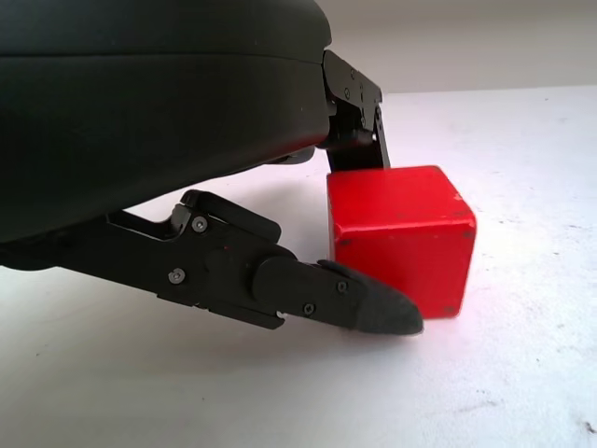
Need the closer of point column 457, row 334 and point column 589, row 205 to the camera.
point column 457, row 334
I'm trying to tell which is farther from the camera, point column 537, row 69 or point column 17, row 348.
point column 537, row 69
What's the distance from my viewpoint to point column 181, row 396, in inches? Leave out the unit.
5.3
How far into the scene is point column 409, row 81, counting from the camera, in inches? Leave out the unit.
18.7
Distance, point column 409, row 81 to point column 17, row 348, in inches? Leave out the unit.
18.8
